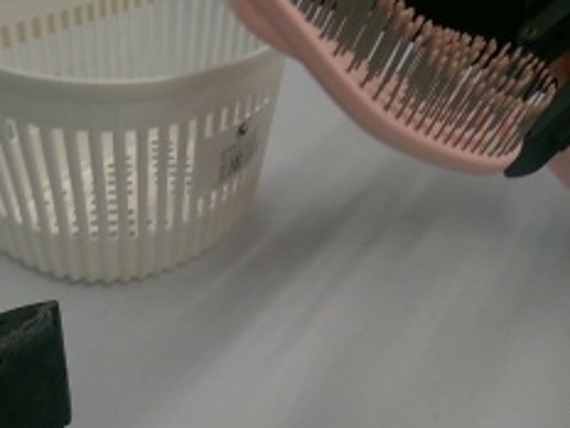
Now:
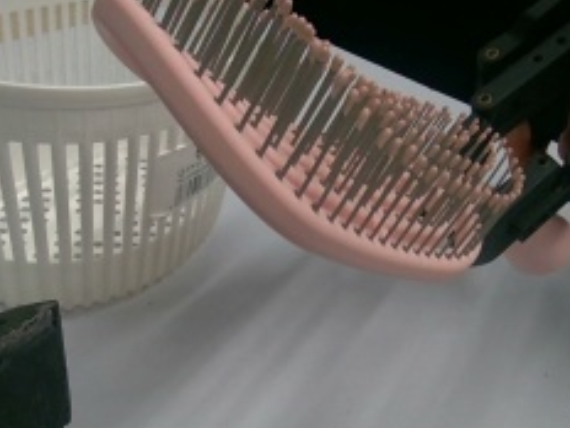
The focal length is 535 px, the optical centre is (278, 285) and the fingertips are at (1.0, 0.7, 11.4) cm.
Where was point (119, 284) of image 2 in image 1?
[169, 257]
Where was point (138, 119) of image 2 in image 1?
[187, 106]
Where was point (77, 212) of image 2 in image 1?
[130, 194]
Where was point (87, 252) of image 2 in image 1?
[141, 229]
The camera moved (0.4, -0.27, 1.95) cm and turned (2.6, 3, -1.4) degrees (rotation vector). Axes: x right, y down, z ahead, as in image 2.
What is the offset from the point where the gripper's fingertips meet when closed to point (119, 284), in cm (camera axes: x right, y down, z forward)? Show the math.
Match in image 1: (169, 257)
Lens distortion: small
Corrected for the turn = (169, 257) rotated by (-2.6, -3, 1.4) degrees = (140, 278)
Parallax in x = 140 - 119 = 21 px
Pixels from centre = 140 - 278 = -138 px
Depth = (focal length × move right - pixels from centre × move ahead) / parallax = (535 × 0.4 - (-138) × 1.95) / 21 = (214 - (-269.1)) / 21 = 483.1 / 21 = 23.0 cm
Right of the camera = (x - centre x) × depth / focal length = (119 - 278) × 23.0 / 535 = -6.8 cm
Down from the camera = (y - centre y) × depth / focal length = (284 - 285) × 23.0 / 535 = 0.0 cm
Offset = (right, down, depth) - fingertips = (-6.8, 0.0, 23.0) - (1.0, 0.7, 11.4) = (-7.8, -0.7, 11.6) cm
Between the fingers? no
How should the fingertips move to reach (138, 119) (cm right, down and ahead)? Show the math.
Match in image 1: (187, 106)
Lens distortion: small
Corrected for the turn = (187, 106) rotated by (-2.6, -3, 1.4) degrees = (164, 128)
Parallax in x = 164 - 138 = 26 px
Pixels from centre = 164 - 278 = -114 px
Depth = (focal length × move right - pixels from centre × move ahead) / parallax = (535 × 0.4 - (-114) × 1.95) / 26 = (214 - (-222.3)) / 26 = 436.3 / 26 = 16.8 cm
Right of the camera = (x - centre x) × depth / focal length = (138 - 278) × 16.8 / 535 = -4.4 cm
Down from the camera = (y - centre y) × depth / focal length = (119 - 285) × 16.8 / 535 = -5.2 cm
Offset = (right, down, depth) - fingertips = (-4.4, -5.2, 16.8) - (1.0, 0.7, 11.4) = (-5.4, -5.9, 5.4) cm
Between the fingers? no
